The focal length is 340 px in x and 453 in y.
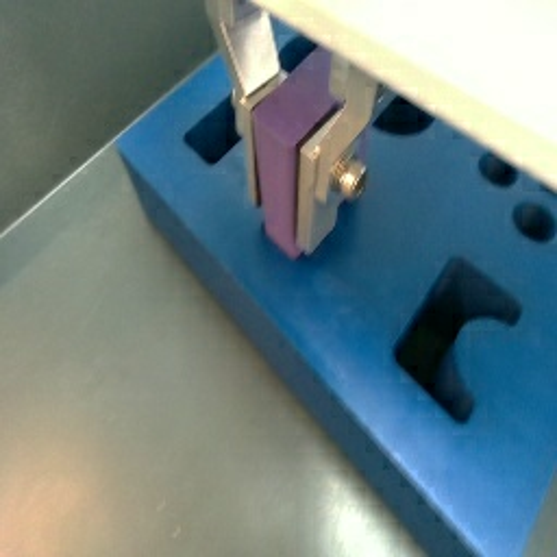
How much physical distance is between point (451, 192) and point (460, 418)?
0.080 meters

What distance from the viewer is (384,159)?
18.0cm

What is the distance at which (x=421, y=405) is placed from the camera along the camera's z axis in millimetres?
126

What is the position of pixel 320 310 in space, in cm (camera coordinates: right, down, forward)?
(2.1, 1.0, 14.6)

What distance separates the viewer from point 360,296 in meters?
0.147

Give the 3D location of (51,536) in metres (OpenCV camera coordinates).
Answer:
(-0.106, 0.093, 0.162)

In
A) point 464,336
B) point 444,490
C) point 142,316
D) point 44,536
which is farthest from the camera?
point 142,316

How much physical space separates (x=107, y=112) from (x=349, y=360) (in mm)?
247

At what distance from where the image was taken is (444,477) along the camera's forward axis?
116 mm

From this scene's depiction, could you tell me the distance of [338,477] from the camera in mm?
165

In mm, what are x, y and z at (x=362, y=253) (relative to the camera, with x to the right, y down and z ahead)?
(41, -9, 156)

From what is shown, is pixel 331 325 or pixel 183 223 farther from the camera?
pixel 183 223

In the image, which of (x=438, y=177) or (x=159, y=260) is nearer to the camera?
(x=438, y=177)

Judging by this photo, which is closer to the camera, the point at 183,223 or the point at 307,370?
the point at 307,370

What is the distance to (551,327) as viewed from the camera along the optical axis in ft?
0.440

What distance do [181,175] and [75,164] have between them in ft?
0.454

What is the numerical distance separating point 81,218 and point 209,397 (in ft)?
0.479

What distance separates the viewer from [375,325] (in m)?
0.141

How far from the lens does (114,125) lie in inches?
11.00

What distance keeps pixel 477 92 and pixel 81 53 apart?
10.72 inches

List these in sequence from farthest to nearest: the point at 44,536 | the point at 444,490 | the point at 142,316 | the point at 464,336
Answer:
the point at 142,316 > the point at 44,536 > the point at 464,336 > the point at 444,490

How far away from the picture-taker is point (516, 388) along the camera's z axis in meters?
0.126

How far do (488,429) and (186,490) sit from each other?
0.134 m
